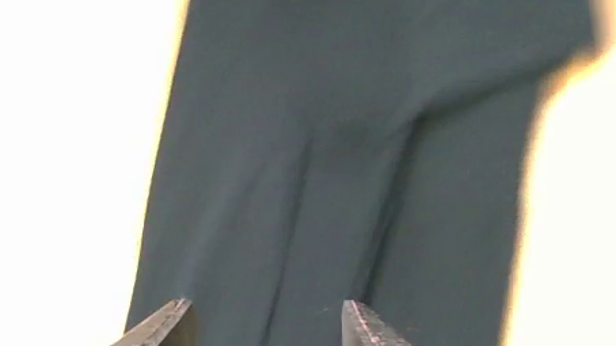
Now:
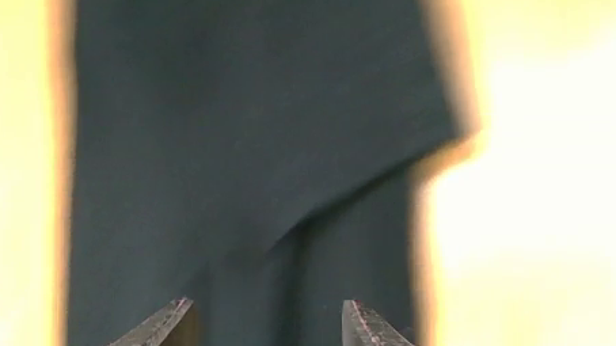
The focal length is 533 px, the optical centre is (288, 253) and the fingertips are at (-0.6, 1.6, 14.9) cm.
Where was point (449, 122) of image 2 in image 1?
[584, 35]
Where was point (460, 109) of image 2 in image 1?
[597, 23]
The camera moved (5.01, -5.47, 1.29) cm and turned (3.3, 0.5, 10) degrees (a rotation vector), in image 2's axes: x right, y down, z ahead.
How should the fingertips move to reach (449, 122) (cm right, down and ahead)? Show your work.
Match in image 1: (584, 35)
Lens distortion: small
Without the rotation = (584, 35) rotated by (-3.3, -0.5, -10) degrees = (533, 25)
Disparity in y = 25 - 122 = -97 px
Pixels from centre = 25 - 253 = -228 px
Depth = (focal length * move down - pixels from centre * move ahead) / disparity = (533 * (-5.47) - (-228) * 1.29) / (-97) = (-2915.51 - (-294.12)) / (-97) = -2621.39 / (-97) = 27.0 cm
Right of the camera = (x - centre x) * depth / focal length = (449 - 288) * 27.0 / 533 = 8.2 cm
Down from the camera = (y - centre y) * depth / focal length = (122 - 253) * 27.0 / 533 = -6.6 cm
From the fingertips = (right, down, depth) - fingertips = (8.2, -6.6, 27.0) - (-0.6, 1.6, 14.9) = (8.8, -8.2, 12.1) cm
Between the fingers? no
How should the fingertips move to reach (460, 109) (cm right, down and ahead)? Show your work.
Match in image 1: (597, 23)
Lens distortion: small
Without the rotation = (597, 23) rotated by (-3.3, -0.5, -10) degrees = (543, 12)
Disparity in y = 12 - 109 = -97 px
Pixels from centre = 12 - 253 = -241 px
Depth = (focal length * move down - pixels from centre * move ahead) / disparity = (533 * (-5.47) - (-241) * 1.29) / (-97) = (-2915.51 - (-310.89)) / (-97) = -2604.62 / (-97) = 26.9 cm
Right of the camera = (x - centre x) * depth / focal length = (460 - 288) * 26.9 / 533 = 8.7 cm
Down from the camera = (y - centre y) * depth / focal length = (109 - 253) * 26.9 / 533 = -7.3 cm
From the fingertips = (right, down, depth) - fingertips = (8.7, -7.3, 26.9) - (-0.6, 1.6, 14.9) = (9.3, -8.9, 12.0) cm
Between the fingers? no
